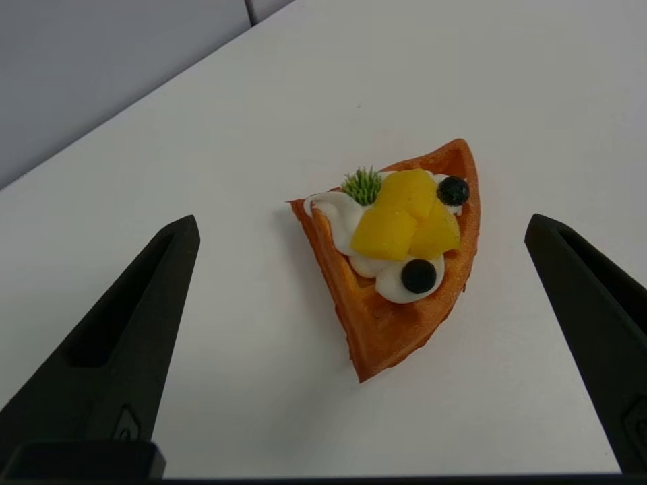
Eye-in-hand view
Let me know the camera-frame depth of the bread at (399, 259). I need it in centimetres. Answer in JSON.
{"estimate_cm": 16.9}

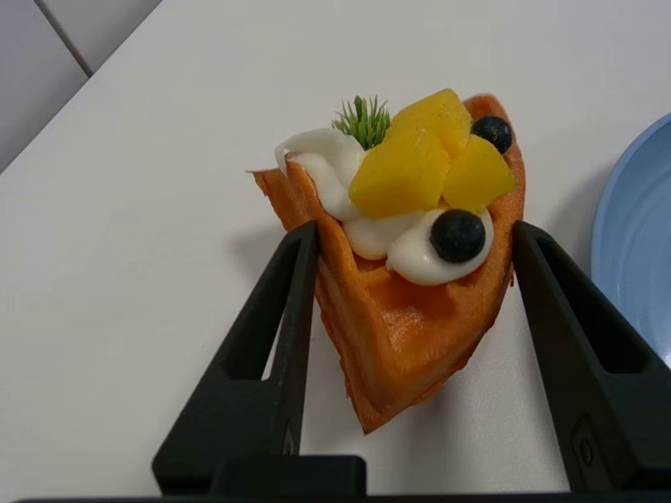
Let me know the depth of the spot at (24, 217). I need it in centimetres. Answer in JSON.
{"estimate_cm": 20.5}

